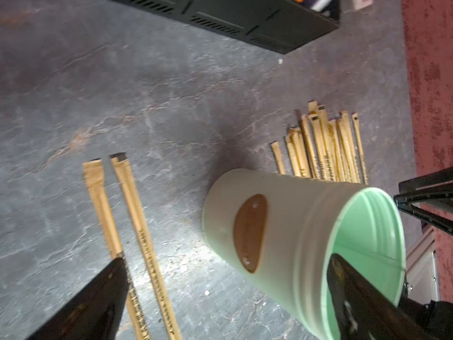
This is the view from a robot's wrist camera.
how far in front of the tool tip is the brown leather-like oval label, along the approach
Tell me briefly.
Approximately 7.4 centimeters.

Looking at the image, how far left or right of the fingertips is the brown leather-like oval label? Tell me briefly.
About 1.9 centimeters right.

